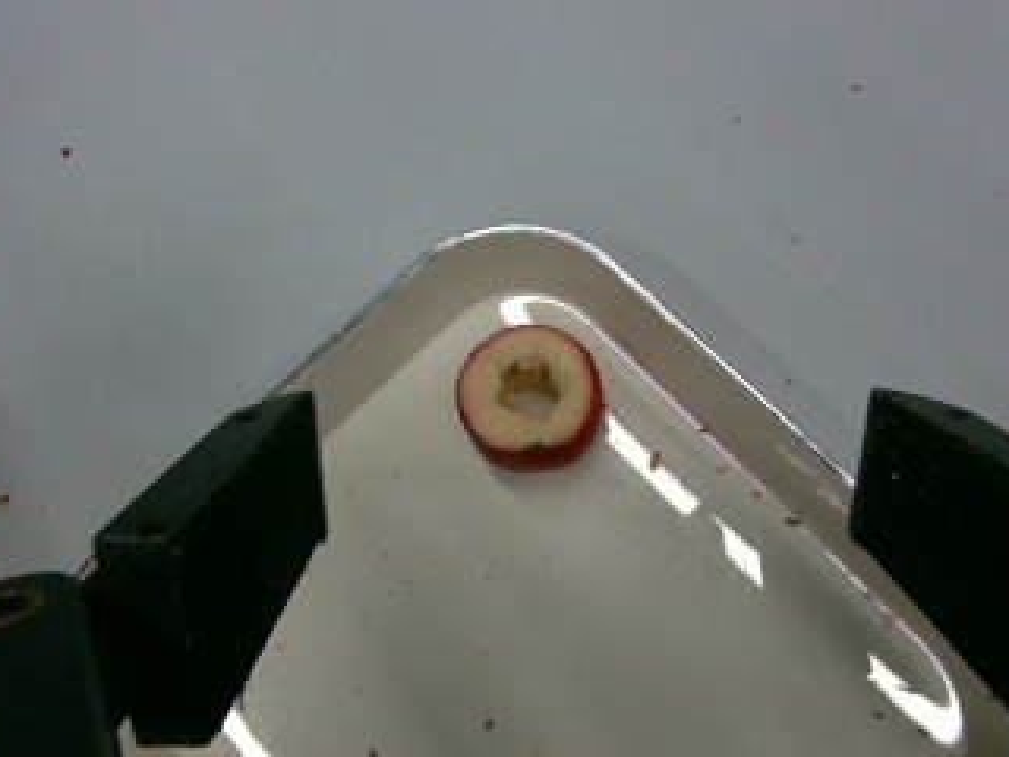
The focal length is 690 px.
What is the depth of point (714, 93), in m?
0.167
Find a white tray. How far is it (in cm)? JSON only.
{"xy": [616, 607], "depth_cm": 13.7}
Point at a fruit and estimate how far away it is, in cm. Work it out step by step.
Location: (528, 380)
Edges: (531, 326), (531, 471)
Span in the image = 471 - 326 = 145 px
Real span: about 2.9 cm
Distance = focal length * real span / span in the image = 690 * 2.9 / 145 = 13.8 cm
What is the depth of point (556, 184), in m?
0.168
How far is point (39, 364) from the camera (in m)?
0.182
